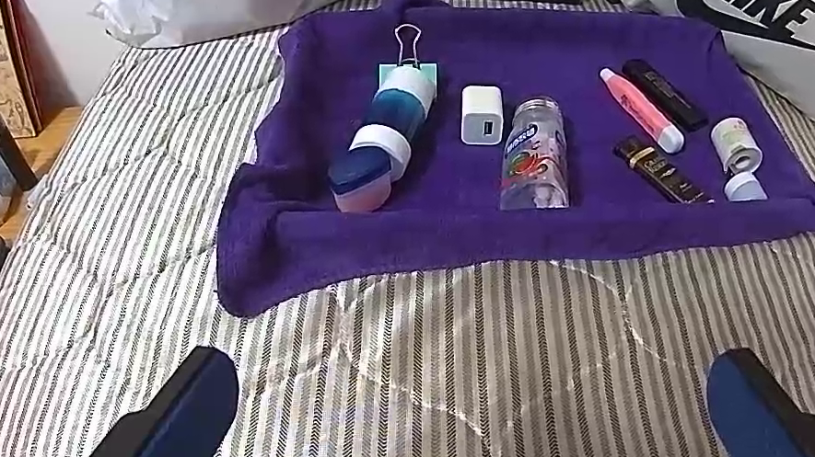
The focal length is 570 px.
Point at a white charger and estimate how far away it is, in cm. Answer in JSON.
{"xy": [483, 115], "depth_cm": 35.6}
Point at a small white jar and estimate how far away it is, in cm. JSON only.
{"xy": [735, 144], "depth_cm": 35.0}
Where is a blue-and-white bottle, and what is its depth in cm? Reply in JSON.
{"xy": [385, 142], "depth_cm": 32.2}
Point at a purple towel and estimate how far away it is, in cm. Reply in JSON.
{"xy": [528, 239], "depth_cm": 30.2}
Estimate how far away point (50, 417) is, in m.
0.226
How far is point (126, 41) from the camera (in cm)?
43.5
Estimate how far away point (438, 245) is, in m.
0.298
